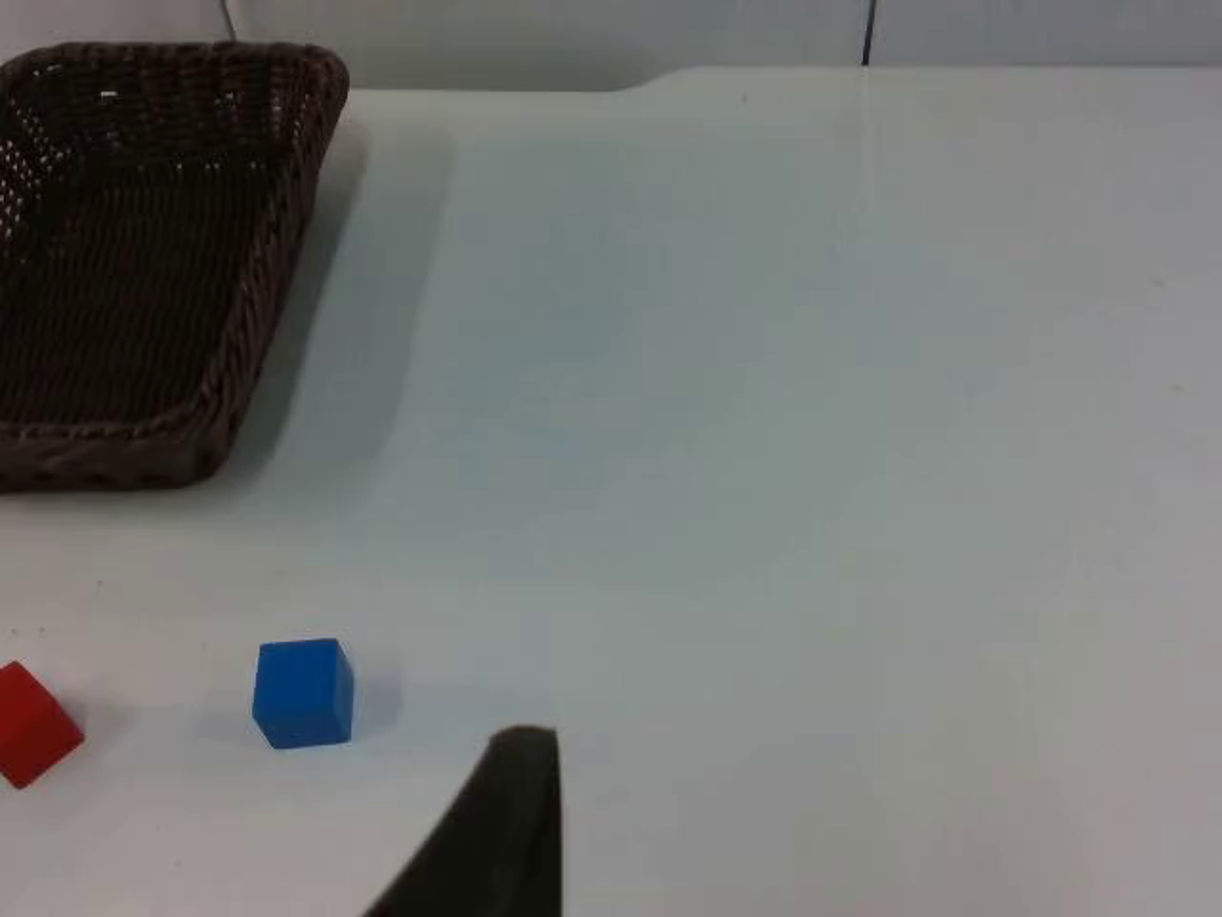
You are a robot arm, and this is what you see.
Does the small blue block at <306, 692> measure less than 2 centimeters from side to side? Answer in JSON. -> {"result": false}
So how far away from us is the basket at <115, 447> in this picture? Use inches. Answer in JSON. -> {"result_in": 18.8}
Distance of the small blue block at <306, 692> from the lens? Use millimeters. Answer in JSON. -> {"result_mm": 417}
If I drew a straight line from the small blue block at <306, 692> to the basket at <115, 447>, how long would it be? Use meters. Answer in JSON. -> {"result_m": 0.142}
